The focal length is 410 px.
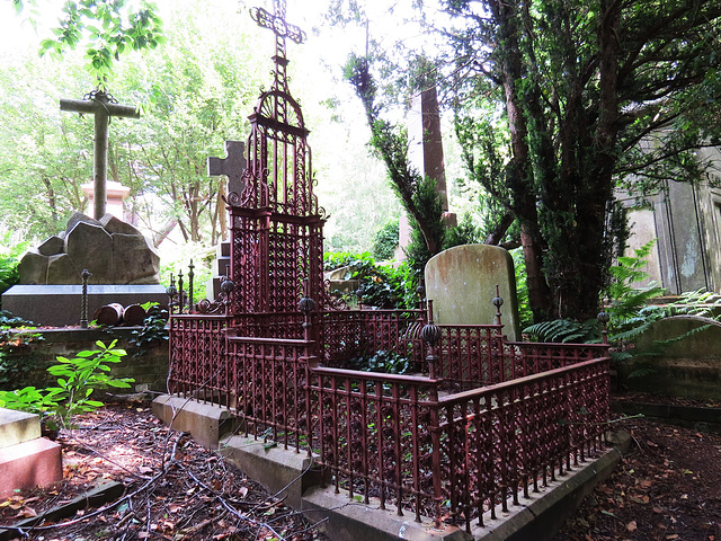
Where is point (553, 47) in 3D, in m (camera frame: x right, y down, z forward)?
(2.67, -3.08, 5.61)

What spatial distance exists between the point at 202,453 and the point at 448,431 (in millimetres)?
2705

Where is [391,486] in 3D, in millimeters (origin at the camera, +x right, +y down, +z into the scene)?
(192, 1339, 2518)

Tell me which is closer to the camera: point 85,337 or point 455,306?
point 85,337

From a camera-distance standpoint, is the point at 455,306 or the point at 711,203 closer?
the point at 455,306

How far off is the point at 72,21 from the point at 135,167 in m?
19.2

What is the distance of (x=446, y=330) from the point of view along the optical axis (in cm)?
641

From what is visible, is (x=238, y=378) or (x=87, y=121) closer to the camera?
(x=238, y=378)

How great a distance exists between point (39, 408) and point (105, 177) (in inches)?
293

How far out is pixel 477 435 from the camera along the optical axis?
2.57 meters

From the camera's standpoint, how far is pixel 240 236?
19.3 ft

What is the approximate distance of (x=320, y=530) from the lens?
277 centimetres

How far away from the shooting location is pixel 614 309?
20.1 feet

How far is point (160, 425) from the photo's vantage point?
4.80 metres

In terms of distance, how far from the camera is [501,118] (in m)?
8.41

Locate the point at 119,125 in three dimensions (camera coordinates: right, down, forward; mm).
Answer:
(-10878, -6547, 18344)

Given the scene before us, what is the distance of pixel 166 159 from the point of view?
19.5 m

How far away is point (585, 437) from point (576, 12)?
19.1ft

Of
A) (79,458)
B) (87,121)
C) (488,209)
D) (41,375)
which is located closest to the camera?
(79,458)

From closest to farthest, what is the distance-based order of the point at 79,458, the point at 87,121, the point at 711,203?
the point at 79,458 → the point at 711,203 → the point at 87,121

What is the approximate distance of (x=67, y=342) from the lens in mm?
5516

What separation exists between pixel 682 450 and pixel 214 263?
25.3 feet

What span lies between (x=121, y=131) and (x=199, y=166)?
3.52 meters
